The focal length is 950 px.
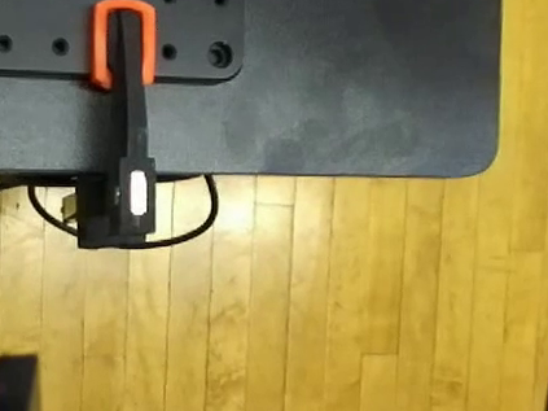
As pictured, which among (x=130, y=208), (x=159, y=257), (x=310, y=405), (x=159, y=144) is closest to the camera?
(x=130, y=208)

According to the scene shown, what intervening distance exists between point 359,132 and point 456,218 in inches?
38.31

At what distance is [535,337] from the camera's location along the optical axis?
1492 millimetres

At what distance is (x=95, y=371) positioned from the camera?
3.973ft

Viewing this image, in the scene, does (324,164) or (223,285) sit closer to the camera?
(324,164)

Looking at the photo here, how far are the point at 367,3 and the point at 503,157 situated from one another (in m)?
1.02

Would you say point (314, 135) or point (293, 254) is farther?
point (293, 254)

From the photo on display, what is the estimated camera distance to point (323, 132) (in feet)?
1.60

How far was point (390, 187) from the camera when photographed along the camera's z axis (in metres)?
1.40

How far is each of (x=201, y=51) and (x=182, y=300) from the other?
2.764ft

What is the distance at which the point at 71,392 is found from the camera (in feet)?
3.93

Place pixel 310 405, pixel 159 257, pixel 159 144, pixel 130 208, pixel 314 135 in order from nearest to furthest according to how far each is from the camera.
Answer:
pixel 130 208 < pixel 159 144 < pixel 314 135 < pixel 159 257 < pixel 310 405

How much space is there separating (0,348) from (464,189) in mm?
710

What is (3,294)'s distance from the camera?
1.17 metres

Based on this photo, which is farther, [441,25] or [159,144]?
[441,25]

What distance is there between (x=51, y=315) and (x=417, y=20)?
0.80 meters

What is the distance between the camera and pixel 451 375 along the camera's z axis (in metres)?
1.43

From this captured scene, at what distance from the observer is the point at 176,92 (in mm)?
456

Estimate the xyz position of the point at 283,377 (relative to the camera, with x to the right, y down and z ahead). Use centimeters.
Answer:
(1.1, 24.0, 132.1)

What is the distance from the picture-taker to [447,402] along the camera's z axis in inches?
56.16

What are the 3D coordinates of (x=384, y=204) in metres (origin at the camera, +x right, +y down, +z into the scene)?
(0.151, 0.000, 1.394)

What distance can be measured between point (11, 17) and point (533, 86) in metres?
1.20

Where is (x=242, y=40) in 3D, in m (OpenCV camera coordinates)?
(-0.016, -0.078, 0.459)
